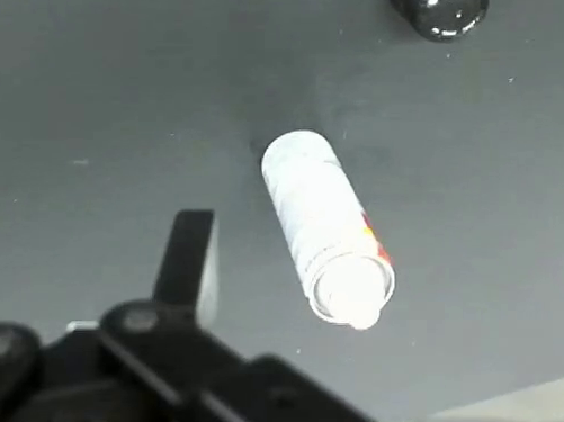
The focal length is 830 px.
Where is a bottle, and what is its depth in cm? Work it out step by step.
Position in the image: (340, 257)
Edges: (290, 249), (364, 212)
Apparent size = √((364 - 290)² + (249 - 212)²) = 83 px
Actual size ≈ 5.1 cm
Depth = focal length × actual size / apparent size = 830 × 5.1 / 83 = 51.0 cm
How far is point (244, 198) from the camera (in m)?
0.603
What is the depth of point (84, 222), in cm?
58.4
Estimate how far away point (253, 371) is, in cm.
9.7
